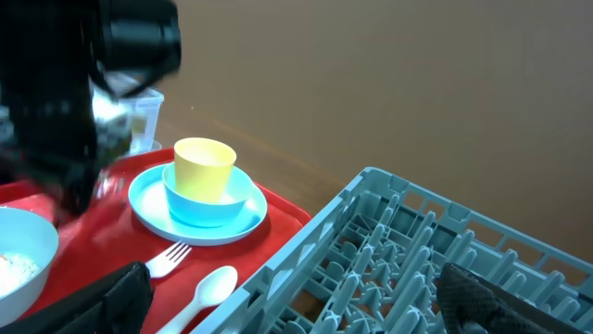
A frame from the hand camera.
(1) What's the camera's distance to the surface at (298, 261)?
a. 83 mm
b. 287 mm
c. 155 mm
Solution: b.
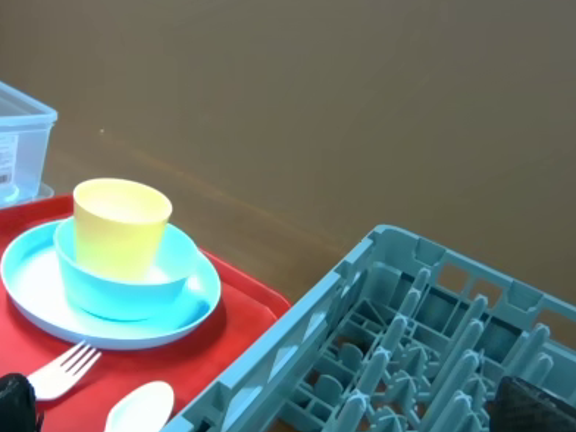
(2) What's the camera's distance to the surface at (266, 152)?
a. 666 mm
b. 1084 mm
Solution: a.
